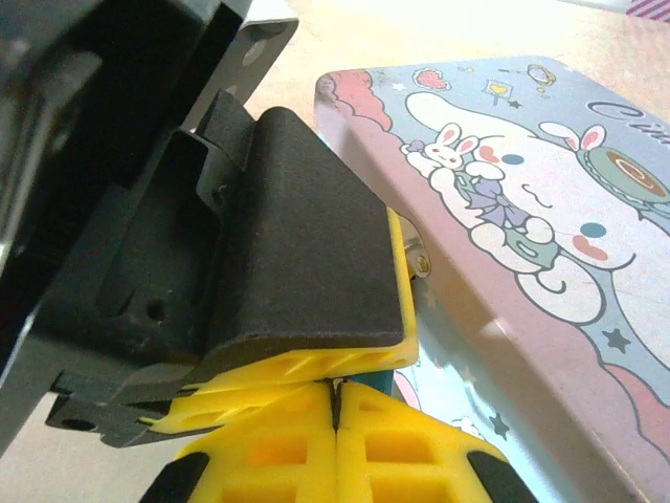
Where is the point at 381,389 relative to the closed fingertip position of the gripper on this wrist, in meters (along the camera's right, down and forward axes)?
(0.011, -0.002, 0.008)

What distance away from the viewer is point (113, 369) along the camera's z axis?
0.051 metres

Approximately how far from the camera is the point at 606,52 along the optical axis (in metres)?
0.355

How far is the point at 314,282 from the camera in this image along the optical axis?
6.7 cm

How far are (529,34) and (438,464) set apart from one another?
0.437 m

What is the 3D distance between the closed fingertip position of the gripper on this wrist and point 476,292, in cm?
4.3

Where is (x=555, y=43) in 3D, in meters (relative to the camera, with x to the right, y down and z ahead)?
(0.205, -0.190, 0.370)

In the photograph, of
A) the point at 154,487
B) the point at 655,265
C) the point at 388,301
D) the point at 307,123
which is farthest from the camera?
the point at 307,123

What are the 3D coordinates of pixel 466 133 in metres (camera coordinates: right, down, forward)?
(0.048, -0.042, 0.145)

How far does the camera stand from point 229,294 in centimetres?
6.0

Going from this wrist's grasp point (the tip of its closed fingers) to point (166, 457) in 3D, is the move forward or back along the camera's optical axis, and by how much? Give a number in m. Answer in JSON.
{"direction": "forward", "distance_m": 0.069}

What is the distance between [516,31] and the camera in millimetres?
388

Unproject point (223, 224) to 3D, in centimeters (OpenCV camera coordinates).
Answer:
(-1.8, -0.5, 6.9)

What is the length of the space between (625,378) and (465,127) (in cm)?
9.5

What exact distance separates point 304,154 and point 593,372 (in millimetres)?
77

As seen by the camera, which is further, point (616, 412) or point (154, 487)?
point (616, 412)

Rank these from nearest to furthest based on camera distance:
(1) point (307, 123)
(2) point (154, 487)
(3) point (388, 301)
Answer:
1. (2) point (154, 487)
2. (3) point (388, 301)
3. (1) point (307, 123)

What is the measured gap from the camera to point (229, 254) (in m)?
0.066

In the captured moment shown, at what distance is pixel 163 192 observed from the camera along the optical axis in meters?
0.066

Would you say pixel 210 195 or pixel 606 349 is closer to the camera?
pixel 210 195

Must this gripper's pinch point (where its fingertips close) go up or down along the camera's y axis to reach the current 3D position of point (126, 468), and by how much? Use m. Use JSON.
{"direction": "down", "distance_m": 0.049}

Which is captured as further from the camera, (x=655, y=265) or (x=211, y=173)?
(x=655, y=265)

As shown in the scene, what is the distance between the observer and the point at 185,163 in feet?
0.235

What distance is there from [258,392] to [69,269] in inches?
1.97

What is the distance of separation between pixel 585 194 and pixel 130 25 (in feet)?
0.434

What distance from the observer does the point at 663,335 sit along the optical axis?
0.094m
